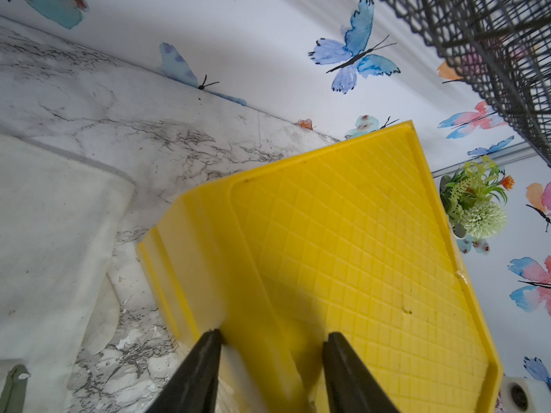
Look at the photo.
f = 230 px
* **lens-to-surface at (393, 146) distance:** 15.5 centimeters
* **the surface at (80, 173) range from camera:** 23.2 centimeters
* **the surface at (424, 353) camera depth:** 13.2 centimeters
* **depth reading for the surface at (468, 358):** 16.3 centimeters
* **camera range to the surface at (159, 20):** 24.1 centimeters
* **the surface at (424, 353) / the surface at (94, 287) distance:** 26.9 centimeters
